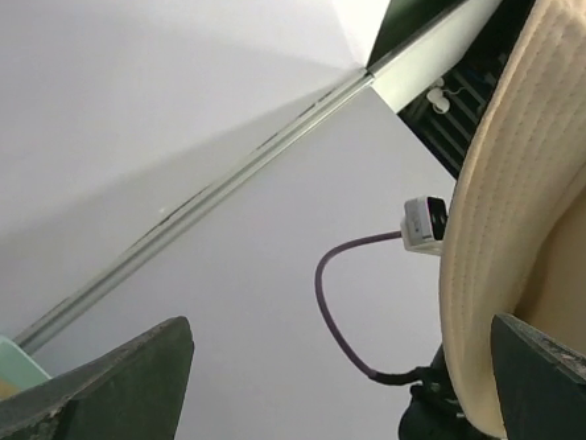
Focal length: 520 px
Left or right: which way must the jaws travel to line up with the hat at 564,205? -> right
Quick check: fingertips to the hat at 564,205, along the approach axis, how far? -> 0.083 m
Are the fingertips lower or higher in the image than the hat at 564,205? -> lower
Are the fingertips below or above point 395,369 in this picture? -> above
